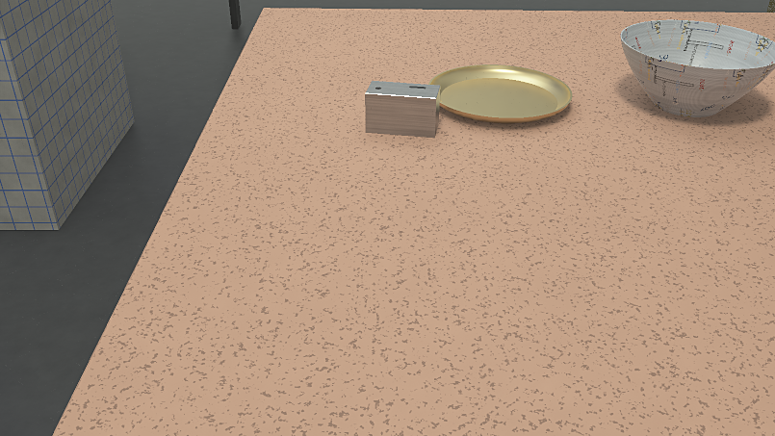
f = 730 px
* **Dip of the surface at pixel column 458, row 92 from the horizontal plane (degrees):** 0°
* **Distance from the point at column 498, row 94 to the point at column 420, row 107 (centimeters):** 12.2 cm
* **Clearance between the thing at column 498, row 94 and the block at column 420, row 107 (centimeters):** 1.1 cm
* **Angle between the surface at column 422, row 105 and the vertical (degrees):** 0°
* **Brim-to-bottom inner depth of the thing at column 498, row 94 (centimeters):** 1.0 cm
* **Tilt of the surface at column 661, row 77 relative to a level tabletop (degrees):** 60°
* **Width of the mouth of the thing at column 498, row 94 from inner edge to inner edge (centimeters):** 13.2 cm
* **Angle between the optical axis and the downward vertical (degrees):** 59°
